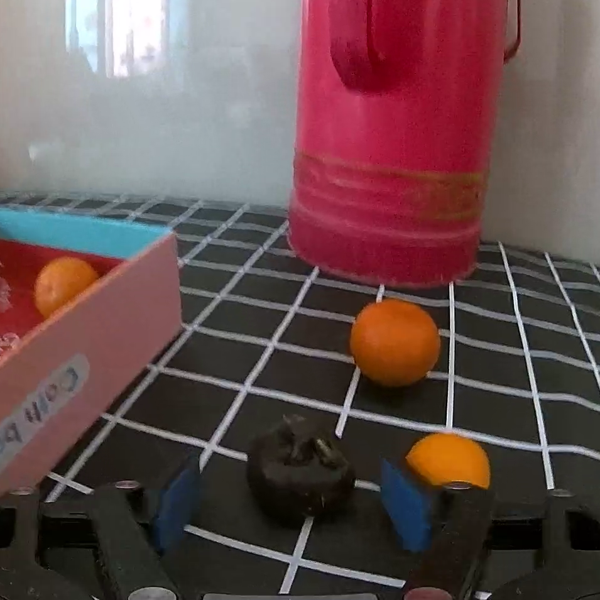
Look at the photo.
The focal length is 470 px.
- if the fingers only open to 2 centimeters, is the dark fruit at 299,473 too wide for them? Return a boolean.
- True
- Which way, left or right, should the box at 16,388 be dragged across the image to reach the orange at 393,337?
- Right.
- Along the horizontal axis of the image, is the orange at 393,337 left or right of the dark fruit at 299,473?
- Right.
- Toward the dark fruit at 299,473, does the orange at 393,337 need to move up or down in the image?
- Down.
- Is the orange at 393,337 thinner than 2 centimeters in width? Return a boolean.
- False
